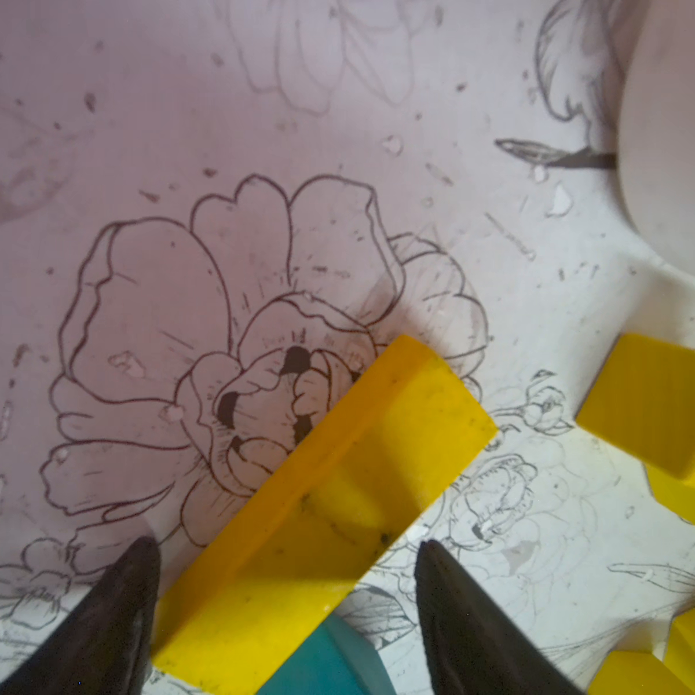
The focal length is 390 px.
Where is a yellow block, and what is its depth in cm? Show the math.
Location: (403, 432)
Opposite edges: (265, 482), (364, 572)
Apparent size = sqrt((364 - 265)^2 + (572 - 482)^2) = 134 px
True size ≈ 3.1 cm
Depth = focal length * true size / apparent size = 390 * 3.1 / 134 = 9.0 cm
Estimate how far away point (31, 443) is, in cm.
8.3
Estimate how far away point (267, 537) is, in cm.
8.5
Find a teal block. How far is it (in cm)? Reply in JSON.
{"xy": [333, 664], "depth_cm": 10.0}
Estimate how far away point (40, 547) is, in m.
0.09
